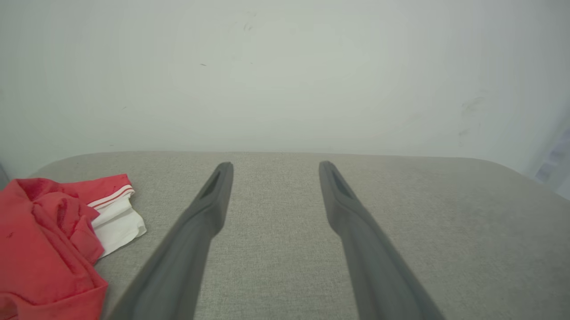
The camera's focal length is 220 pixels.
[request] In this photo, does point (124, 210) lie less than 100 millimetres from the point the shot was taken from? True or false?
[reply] false
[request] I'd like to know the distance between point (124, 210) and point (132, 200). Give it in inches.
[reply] approx. 1.4 inches
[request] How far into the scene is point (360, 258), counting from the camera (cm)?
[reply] approx. 6.1 centimetres
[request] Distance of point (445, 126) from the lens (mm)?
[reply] approx. 710 millimetres
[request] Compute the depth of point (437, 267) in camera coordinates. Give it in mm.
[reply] approx. 246 millimetres
